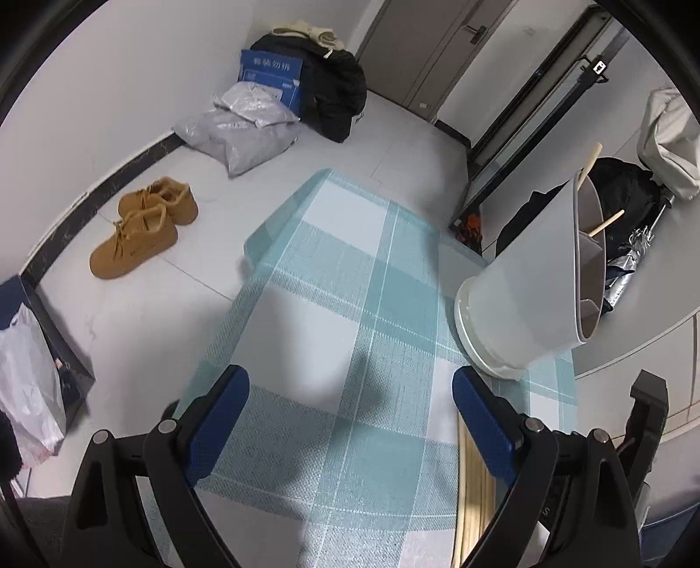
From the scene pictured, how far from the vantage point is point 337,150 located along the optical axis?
109.0 cm

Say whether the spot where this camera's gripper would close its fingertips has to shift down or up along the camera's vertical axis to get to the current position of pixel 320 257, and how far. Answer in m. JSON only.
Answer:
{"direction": "up", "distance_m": 0.068}

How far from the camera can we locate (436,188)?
127.3 cm

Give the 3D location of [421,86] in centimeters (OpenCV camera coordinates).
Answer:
(61.0, -178.4, 169.5)

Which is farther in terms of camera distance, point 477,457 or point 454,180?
point 454,180

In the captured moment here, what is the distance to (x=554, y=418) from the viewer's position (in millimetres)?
240

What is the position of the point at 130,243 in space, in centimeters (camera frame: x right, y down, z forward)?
(-51.8, -13.0, 47.3)

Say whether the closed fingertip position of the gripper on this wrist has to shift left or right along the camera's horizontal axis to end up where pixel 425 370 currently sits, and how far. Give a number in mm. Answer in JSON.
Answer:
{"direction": "right", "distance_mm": 61}

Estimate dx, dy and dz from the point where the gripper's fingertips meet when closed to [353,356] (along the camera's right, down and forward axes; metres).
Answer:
(0.003, 0.006, 0.057)

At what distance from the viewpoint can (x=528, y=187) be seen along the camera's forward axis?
0.828 m

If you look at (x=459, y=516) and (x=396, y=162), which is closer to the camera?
(x=459, y=516)

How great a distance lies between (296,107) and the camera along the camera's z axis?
0.937 metres

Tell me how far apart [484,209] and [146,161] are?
145.0 cm

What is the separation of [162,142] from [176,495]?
1056 millimetres

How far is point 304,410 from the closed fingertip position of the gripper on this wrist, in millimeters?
51

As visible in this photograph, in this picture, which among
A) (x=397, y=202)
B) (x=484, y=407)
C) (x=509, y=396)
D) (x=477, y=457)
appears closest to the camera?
(x=484, y=407)

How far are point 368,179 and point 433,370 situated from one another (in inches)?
40.05

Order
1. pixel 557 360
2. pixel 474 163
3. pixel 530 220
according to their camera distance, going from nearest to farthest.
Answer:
pixel 557 360, pixel 530 220, pixel 474 163

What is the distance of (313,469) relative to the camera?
138 mm

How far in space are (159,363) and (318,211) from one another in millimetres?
500

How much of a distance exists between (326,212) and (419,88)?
2327mm

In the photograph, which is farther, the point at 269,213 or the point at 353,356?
the point at 269,213

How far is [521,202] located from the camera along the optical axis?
849 millimetres

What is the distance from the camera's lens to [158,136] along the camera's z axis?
63.0 cm

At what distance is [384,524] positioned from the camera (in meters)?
0.132

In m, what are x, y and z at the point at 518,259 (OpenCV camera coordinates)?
(0.129, -0.029, 0.176)

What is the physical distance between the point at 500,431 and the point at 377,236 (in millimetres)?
217
